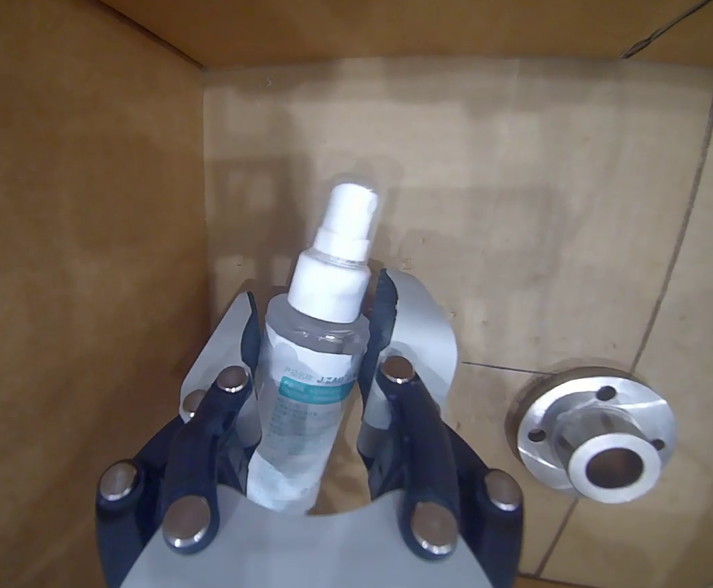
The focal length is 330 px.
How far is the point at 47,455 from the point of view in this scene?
0.259 ft

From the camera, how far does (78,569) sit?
90 millimetres

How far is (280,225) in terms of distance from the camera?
131mm

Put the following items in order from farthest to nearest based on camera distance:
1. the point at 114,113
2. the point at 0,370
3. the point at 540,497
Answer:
the point at 540,497
the point at 114,113
the point at 0,370

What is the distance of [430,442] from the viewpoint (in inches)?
2.77

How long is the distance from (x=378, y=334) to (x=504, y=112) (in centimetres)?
8.4

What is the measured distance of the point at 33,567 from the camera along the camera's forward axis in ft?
0.244

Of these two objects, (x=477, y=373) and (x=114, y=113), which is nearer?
(x=114, y=113)

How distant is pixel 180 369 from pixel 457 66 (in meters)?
0.158

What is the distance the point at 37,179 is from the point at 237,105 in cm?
7.7

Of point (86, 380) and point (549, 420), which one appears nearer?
point (86, 380)

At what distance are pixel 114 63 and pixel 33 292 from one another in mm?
72

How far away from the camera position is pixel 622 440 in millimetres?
113

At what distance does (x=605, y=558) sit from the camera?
0.149 m

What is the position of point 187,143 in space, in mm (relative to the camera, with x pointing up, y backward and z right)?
(60, -122, -67)

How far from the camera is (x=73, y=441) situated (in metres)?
0.087

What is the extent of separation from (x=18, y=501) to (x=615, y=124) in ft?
0.679

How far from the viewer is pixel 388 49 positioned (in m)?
0.109

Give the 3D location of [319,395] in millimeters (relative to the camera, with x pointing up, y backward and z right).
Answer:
(-31, -100, -12)

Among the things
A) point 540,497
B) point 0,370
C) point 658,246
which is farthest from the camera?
point 540,497

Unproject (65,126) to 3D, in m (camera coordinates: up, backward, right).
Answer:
(0.045, -0.075, -0.077)

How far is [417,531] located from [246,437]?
1.81 inches

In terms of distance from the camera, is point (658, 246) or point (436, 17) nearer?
point (436, 17)
